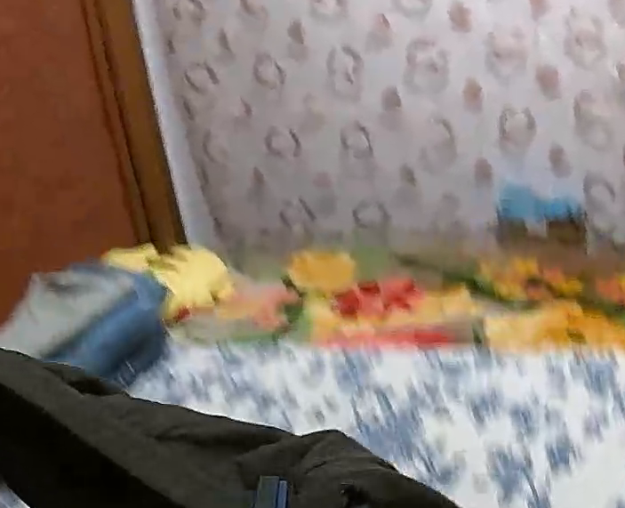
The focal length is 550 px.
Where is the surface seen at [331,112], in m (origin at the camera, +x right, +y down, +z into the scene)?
(0.072, -0.548, 2.154)

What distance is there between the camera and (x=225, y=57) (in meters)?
2.19

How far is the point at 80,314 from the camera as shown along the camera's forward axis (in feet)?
1.56

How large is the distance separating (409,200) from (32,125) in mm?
1443

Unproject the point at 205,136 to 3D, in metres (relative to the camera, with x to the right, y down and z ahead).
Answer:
(-0.438, -0.502, 2.338)

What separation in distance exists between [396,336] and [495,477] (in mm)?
719

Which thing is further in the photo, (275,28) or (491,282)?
(275,28)

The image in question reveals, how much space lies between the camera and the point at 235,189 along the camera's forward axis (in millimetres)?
2377

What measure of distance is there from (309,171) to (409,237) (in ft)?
1.53

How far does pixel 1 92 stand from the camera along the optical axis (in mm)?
981

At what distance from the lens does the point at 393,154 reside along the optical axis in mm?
2131

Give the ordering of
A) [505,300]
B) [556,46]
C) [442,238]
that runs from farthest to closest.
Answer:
[442,238], [556,46], [505,300]

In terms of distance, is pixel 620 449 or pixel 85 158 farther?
pixel 85 158

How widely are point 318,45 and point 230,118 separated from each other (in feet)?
1.54

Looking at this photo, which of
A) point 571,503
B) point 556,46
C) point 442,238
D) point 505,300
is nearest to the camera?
point 571,503

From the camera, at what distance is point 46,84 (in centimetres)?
111.2

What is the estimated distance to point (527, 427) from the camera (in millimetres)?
420

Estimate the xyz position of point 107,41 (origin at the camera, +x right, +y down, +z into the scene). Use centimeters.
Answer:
(-50.2, -55.8, 131.0)

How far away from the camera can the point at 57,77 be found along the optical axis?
45.00 inches

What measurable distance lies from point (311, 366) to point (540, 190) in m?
1.68

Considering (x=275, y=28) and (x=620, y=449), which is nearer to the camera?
(x=620, y=449)

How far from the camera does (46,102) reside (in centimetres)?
111.3

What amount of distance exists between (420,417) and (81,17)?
123.8 centimetres
